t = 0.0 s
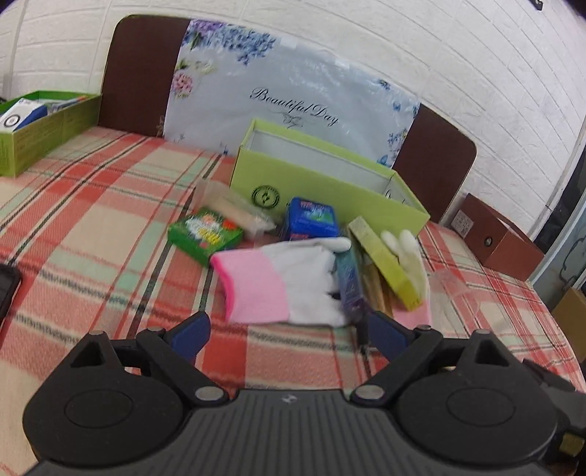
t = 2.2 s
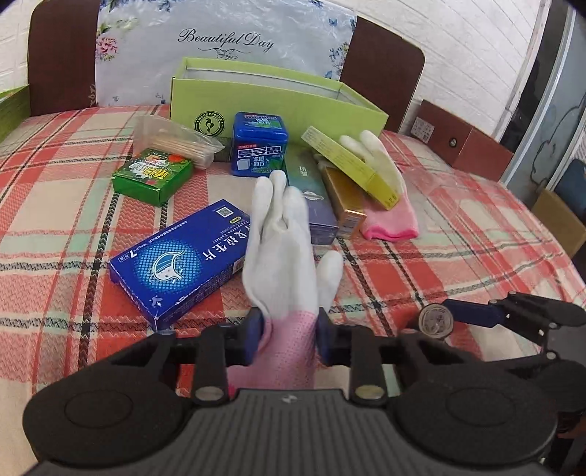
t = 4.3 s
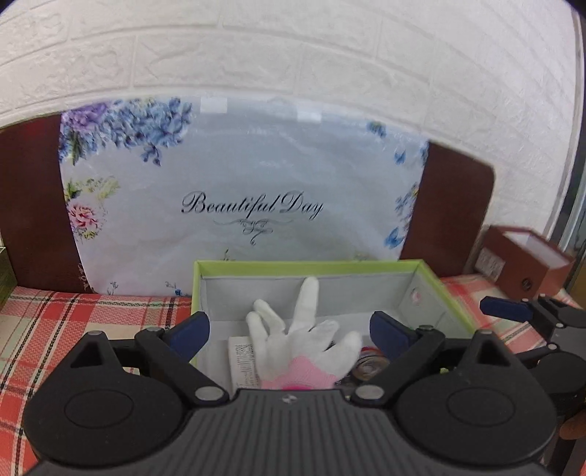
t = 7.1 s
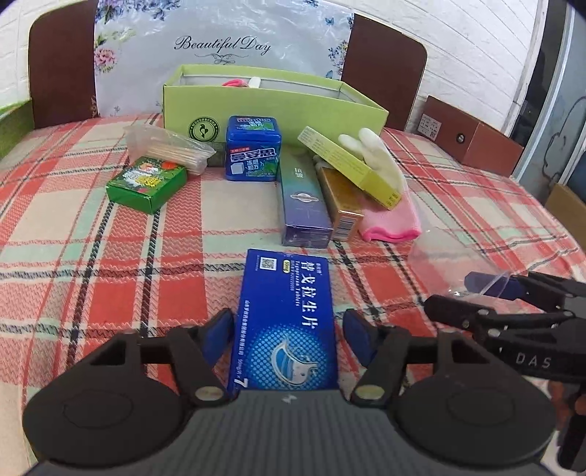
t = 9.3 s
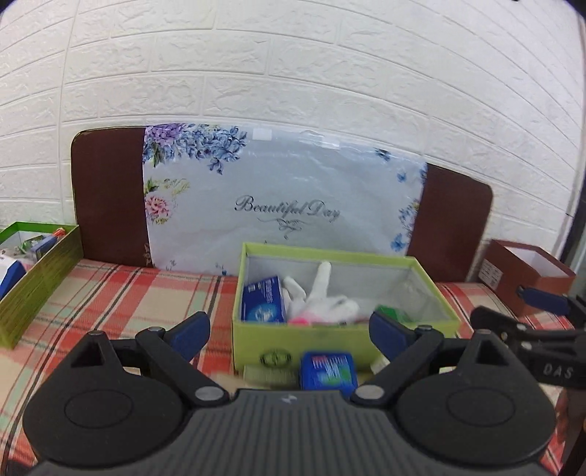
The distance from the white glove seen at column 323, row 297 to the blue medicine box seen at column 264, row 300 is 82 mm.
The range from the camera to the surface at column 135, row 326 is 318 mm.
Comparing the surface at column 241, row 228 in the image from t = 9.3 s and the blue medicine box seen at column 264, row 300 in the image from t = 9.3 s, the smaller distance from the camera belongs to the blue medicine box seen at column 264, row 300 in the image from t = 9.3 s.
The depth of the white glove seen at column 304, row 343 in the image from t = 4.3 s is 235 mm.
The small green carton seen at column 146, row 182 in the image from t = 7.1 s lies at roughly 216 mm from the camera.
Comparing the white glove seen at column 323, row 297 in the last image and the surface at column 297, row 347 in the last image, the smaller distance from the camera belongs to the surface at column 297, row 347 in the last image.
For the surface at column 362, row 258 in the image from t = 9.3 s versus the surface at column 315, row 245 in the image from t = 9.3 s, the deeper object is the surface at column 315, row 245 in the image from t = 9.3 s.
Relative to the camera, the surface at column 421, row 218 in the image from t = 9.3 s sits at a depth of 468 mm.
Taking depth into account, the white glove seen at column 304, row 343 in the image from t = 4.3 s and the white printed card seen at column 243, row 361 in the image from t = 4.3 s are 66 mm apart.
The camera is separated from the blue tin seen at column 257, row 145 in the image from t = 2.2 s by 254 mm.
